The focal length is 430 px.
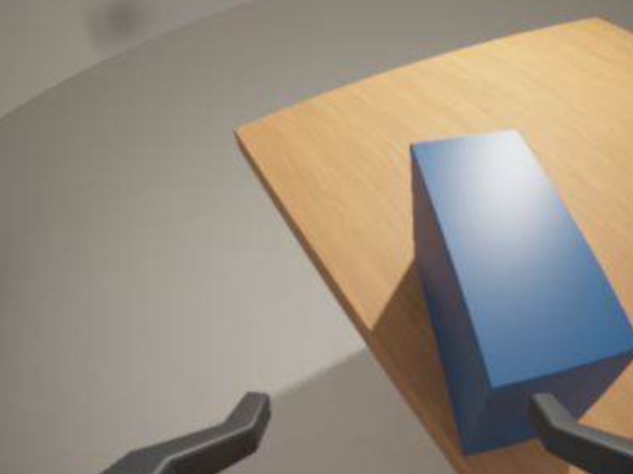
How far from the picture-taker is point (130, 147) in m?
2.194

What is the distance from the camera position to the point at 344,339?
1181 mm

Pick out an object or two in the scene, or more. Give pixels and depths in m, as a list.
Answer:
- box (510,288): 0.155 m

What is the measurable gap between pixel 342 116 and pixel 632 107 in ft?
1.084

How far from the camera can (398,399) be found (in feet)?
3.381

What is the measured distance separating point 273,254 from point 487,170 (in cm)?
127.5

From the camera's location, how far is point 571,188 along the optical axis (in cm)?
31.4

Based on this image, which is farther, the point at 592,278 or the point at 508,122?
the point at 508,122

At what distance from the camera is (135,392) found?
1179mm

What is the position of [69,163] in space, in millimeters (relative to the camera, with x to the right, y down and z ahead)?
(-1457, -429, 2253)

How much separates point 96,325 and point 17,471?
596mm

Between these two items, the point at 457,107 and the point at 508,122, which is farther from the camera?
the point at 457,107

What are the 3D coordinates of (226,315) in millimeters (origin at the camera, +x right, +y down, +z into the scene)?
(-284, 240, 1317)

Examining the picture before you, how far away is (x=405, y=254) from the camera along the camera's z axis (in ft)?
0.988

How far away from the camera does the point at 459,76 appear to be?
46.6 centimetres

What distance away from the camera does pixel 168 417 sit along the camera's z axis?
3.634 feet

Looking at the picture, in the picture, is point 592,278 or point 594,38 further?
point 594,38

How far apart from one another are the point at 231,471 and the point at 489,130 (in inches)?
38.96
